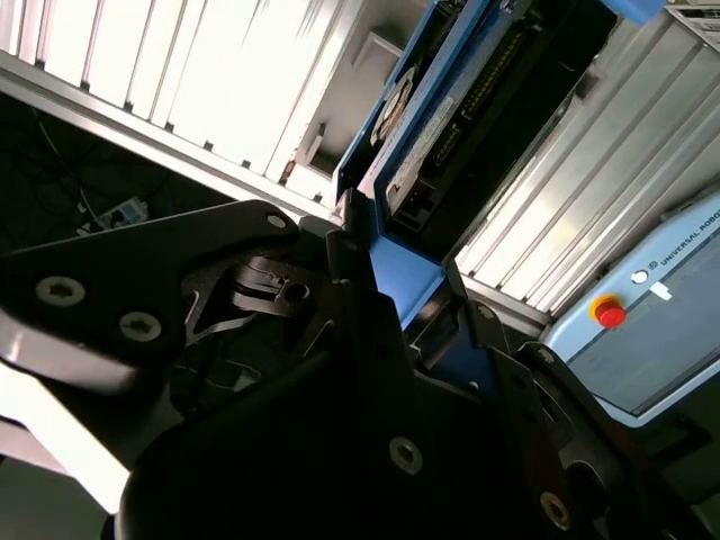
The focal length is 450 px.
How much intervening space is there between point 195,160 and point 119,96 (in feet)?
0.282

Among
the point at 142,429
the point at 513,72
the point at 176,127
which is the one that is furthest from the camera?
the point at 176,127

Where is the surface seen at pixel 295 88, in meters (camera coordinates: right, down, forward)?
(-0.059, -0.167, 0.413)

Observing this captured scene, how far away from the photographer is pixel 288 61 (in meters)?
0.401

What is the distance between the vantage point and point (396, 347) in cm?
8.6

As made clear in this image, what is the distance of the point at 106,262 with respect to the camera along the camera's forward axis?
0.244 feet

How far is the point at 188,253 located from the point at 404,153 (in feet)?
0.281

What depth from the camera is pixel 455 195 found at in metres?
0.126

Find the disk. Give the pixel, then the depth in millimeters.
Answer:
[428, 124], 136 millimeters

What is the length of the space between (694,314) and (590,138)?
0.256 m

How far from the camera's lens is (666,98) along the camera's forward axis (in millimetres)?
424

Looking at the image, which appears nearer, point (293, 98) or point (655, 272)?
point (293, 98)

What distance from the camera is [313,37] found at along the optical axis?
39.2cm

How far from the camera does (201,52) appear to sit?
0.396m

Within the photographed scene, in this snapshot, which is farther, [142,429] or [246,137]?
[246,137]

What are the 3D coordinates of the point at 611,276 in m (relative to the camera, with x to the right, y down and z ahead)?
(0.279, 0.009, 0.488)

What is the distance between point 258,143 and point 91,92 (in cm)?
15.8

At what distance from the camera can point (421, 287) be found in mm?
130
